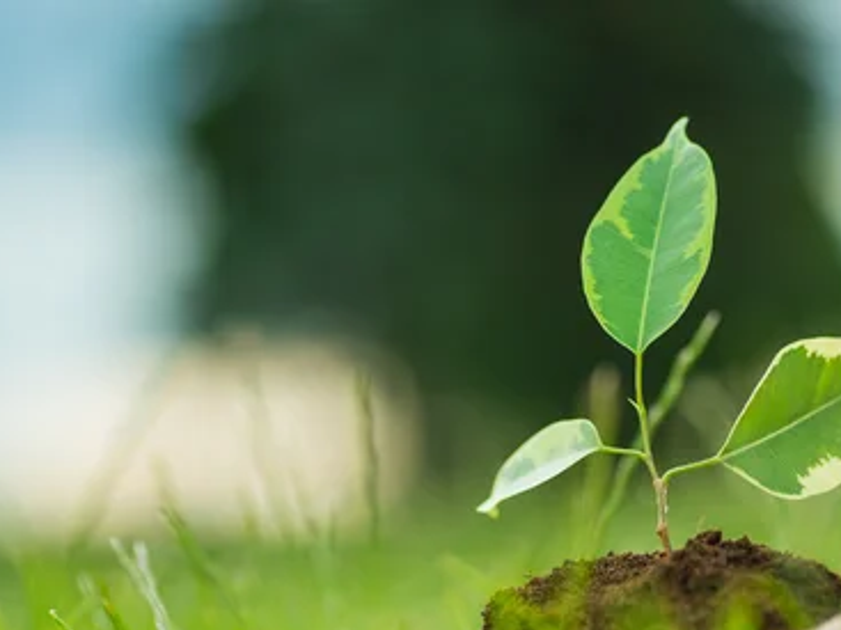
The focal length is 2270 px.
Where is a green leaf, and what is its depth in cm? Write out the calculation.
Pixel: (651, 241)
Endpoints: (619, 342), (686, 120)
Span in pixels = sqrt((686 - 619)**2 + (342 - 120)**2) = 232 px
Actual span ~ 4.5 cm
Depth = focal length * actual span / span in pixels = 2270 * 4.5 / 232 = 44.0 cm
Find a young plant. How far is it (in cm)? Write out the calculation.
Pixel: (651, 298)
Endpoints: (596, 211), (812, 495)
Span in pixels = sqrt((812 - 596)**2 + (495 - 211)**2) = 357 px
Actual span ~ 6.9 cm
Depth = focal length * actual span / span in pixels = 2270 * 6.9 / 357 = 43.9 cm
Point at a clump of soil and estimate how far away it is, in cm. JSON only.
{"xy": [619, 624], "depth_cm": 43.0}
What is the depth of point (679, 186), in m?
0.434
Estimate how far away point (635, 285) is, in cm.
43.9
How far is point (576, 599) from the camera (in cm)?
44.0
